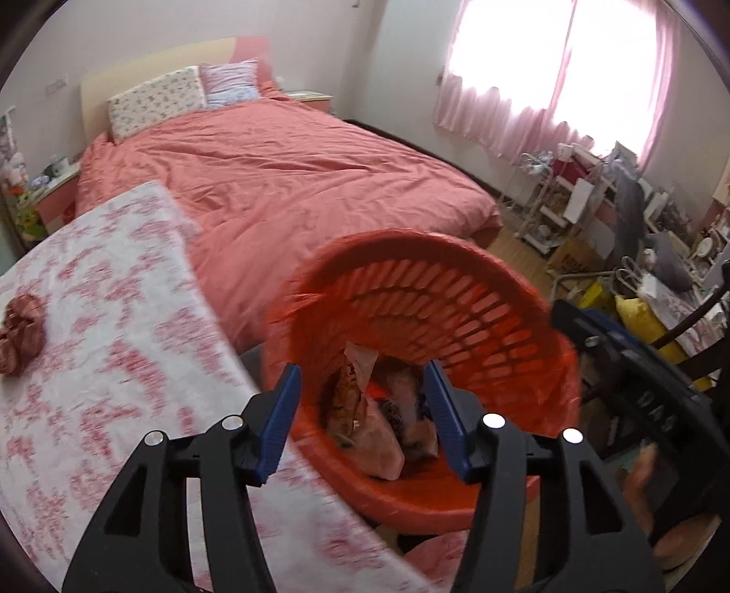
Pixel [489, 83] vs pixel [528, 455]: is the first one farther from the camera? Yes or no?
Yes.
Let me know the depth of pixel [400, 304]. I need it in inches.
~14.0 inches.
Can you measure pixel [489, 83] to pixel [528, 455], in inches?
~97.2 inches.
I want to know how far pixel [499, 436] is from the camera. I need it in inches.
~2.6 inches.
Find the distance between pixel [425, 87] and pixel [138, 389]. I need it in inches.
~109.9 inches.
